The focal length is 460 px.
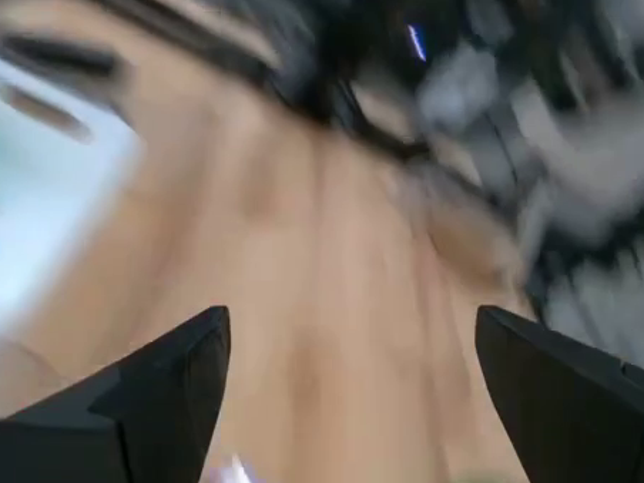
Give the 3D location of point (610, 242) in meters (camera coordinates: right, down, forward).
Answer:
(0.507, 0.003, 0.812)

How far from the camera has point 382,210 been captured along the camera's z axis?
59.5cm

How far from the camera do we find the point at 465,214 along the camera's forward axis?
0.636 meters

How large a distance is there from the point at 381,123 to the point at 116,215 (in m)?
0.468

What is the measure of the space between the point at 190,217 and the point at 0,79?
0.555 feet

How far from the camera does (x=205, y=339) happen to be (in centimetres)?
8.6

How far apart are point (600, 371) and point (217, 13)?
0.788 meters

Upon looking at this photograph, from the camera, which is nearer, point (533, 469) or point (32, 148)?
point (533, 469)

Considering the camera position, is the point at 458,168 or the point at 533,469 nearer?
the point at 533,469

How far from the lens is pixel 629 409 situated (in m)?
0.062

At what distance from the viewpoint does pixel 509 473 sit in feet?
1.294

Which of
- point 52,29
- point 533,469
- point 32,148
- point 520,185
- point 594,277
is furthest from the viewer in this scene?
point 594,277

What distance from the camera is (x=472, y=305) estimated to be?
21.58 inches

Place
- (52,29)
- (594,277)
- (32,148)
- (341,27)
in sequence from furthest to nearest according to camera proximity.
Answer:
(594,277), (341,27), (52,29), (32,148)

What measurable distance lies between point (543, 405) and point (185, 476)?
0.210 feet

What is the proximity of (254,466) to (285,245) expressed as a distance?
21.6 cm

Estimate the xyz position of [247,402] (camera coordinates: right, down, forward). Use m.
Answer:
(-0.052, 0.111, 0.315)

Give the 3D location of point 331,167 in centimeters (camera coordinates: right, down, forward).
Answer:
(1.2, -9.6, 60.5)

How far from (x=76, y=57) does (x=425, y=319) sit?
42.1 centimetres

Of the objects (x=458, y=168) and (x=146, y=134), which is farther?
(x=458, y=168)

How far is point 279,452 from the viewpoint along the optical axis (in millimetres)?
303

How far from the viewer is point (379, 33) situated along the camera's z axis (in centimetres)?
58.5

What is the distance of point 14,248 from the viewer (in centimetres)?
30.1
